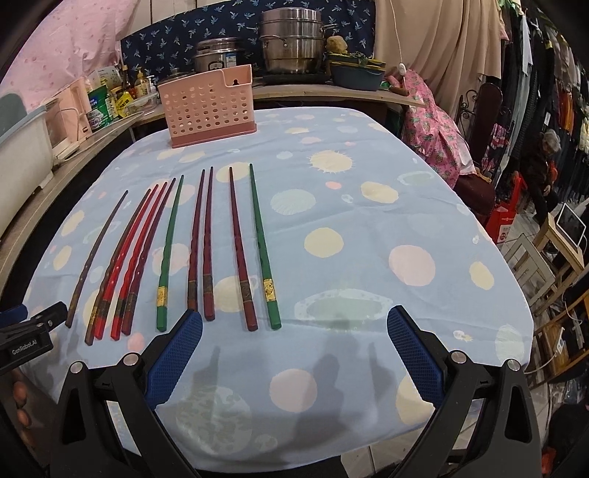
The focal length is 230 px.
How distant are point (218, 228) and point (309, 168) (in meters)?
0.150

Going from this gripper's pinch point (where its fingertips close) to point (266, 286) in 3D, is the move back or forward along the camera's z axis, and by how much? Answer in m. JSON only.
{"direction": "forward", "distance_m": 0.041}

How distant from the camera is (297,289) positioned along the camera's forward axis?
0.174m

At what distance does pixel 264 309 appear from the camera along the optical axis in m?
0.163

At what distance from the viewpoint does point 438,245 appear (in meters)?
0.198

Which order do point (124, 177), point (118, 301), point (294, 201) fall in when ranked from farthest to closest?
point (124, 177), point (294, 201), point (118, 301)

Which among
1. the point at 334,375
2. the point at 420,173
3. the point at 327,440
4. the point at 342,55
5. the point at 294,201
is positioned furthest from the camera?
the point at 342,55

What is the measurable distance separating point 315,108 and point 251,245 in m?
0.524

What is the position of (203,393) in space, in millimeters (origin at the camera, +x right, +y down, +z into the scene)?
(-60, 96, 117)

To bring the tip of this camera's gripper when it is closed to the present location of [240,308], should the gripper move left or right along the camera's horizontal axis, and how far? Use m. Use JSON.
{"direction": "left", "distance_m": 0.043}

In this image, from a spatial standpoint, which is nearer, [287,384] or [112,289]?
[287,384]

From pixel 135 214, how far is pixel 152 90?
109.3cm

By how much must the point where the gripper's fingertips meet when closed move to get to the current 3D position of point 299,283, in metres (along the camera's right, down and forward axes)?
(0.002, -0.008, 0.048)

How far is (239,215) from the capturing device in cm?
23.5

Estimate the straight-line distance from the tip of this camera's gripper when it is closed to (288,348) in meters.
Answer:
0.034

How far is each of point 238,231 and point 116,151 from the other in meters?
0.634

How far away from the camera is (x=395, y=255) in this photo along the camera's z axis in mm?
192

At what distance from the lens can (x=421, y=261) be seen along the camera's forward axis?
18.6cm

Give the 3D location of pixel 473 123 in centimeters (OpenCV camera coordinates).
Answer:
(107.0, -74.9, 90.9)

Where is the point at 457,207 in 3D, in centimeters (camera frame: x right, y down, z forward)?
(20.9, -5.1, 24.0)

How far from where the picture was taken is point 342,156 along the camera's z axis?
320mm

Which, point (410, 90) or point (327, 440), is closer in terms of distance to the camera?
point (327, 440)

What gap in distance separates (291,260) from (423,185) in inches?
8.54

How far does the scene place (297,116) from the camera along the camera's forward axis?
47.8 cm

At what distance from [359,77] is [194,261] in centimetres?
87.3

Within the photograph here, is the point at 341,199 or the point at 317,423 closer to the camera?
the point at 317,423

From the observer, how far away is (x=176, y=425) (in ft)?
0.323
